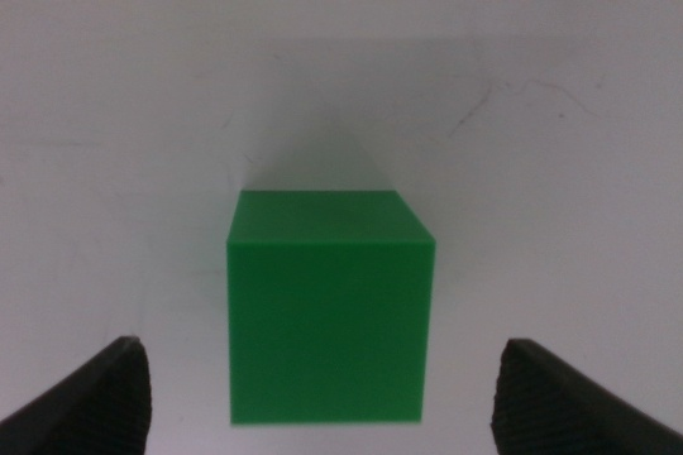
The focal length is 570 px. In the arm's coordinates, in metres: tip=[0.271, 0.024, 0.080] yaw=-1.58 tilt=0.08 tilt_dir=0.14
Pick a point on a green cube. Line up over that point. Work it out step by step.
Green cube: at (329, 303)
Going straight down, the gripper lands at: (321, 334)
Error right in the image: about 0.001 m
Error up in the image: about 0.008 m
Image right, in the arm's axes = (cos(yaw), sin(yaw)) = (cos(-1.58), sin(-1.58)) = (-0.009, -1.000)
Image up, in the arm's axes = (-sin(yaw), cos(yaw)) = (1.000, -0.009)
Move = error right * image right + error up * image up = 0.001 * (-0.009, -1.000) + 0.008 * (1.000, -0.009) = (0.008, -0.001) m
Goal = tip + move = (0.271, 0.024) + (0.008, -0.001) = (0.279, 0.023) m
Distance to move = sqrt(0.008^2 + (-0.001)^2) = 0.008 m
Lined up to begin with (within 0.02 m)? 0.008 < 0.02, so yes
